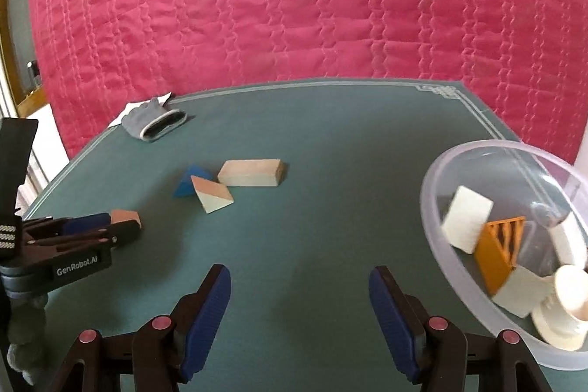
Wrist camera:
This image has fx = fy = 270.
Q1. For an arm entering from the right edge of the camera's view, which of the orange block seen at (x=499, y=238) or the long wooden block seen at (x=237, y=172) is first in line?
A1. the orange block

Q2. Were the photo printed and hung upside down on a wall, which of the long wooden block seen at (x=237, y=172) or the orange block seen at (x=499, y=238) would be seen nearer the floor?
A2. the long wooden block

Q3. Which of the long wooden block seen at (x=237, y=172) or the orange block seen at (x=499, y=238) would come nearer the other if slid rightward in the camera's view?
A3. the long wooden block

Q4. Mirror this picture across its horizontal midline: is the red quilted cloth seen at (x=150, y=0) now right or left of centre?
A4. left

